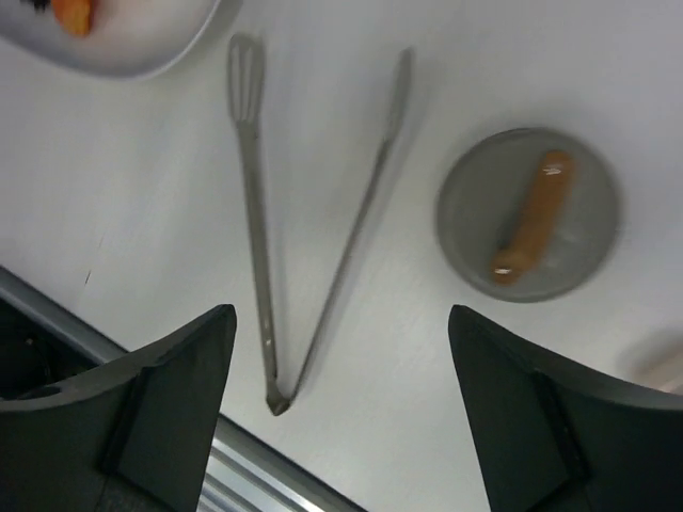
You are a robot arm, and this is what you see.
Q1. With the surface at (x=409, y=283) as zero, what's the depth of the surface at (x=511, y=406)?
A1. -7.9 inches

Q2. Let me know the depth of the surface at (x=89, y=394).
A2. 2.8 inches

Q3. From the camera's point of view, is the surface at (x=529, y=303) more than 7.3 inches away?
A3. yes

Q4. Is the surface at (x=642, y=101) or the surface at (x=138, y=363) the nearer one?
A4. the surface at (x=138, y=363)

